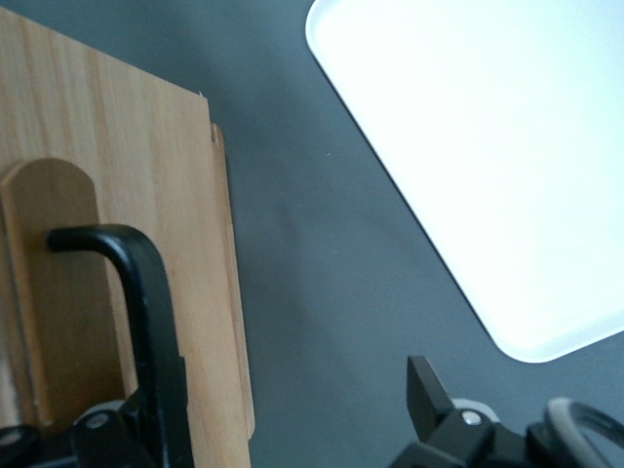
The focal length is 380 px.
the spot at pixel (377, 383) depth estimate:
15.2 inches.
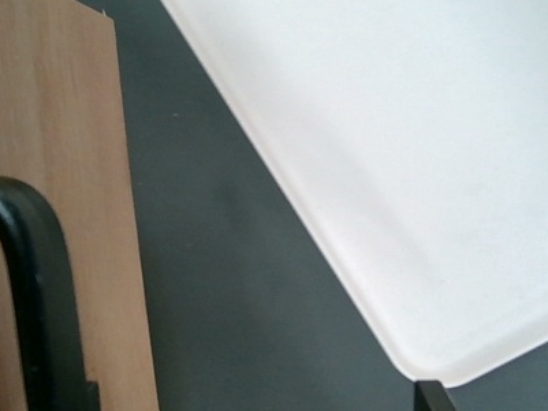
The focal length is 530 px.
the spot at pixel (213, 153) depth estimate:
14.9 inches.
